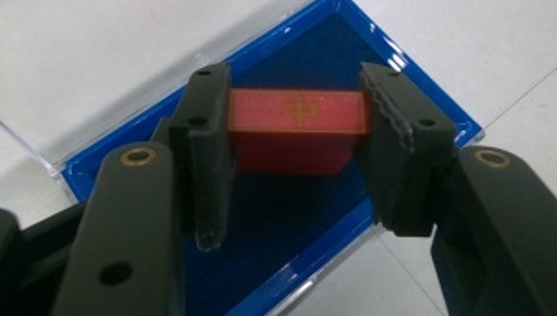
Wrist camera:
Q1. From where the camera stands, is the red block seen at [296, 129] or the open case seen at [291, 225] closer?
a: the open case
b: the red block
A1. b

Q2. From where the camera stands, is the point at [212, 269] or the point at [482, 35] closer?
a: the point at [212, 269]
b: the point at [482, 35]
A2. a

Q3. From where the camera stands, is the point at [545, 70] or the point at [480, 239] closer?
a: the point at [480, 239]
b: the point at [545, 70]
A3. a

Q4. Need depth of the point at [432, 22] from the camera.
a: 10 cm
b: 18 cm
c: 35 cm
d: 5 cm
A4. b

